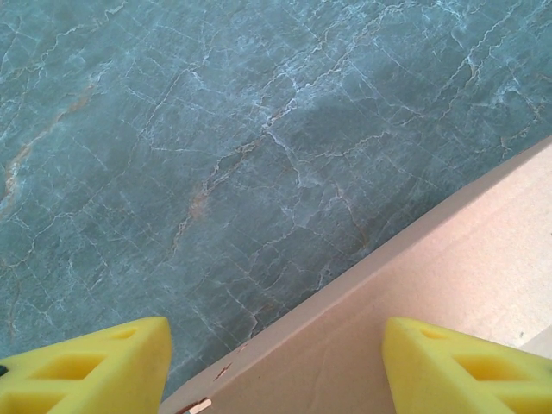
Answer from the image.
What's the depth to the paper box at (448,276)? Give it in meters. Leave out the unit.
0.095
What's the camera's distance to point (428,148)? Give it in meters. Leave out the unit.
0.210
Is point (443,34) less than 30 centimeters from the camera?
Yes
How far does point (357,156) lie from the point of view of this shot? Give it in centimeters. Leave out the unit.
20.8
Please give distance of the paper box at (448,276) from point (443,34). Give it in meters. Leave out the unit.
0.195
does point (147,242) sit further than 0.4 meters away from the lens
No
